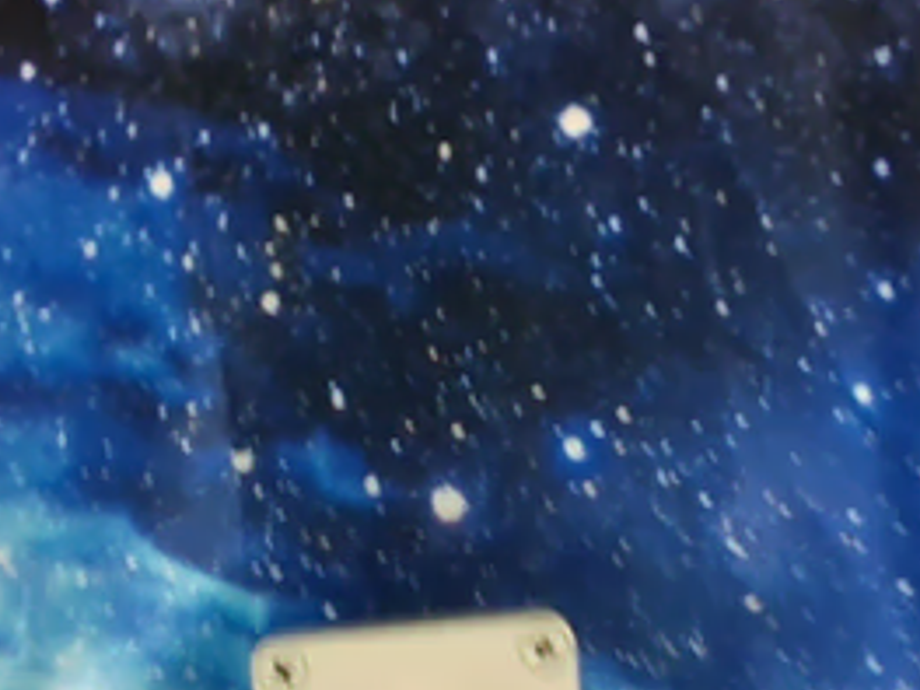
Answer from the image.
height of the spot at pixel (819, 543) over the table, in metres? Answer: roughly 0.000 metres
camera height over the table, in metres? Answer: roughly 0.415 metres
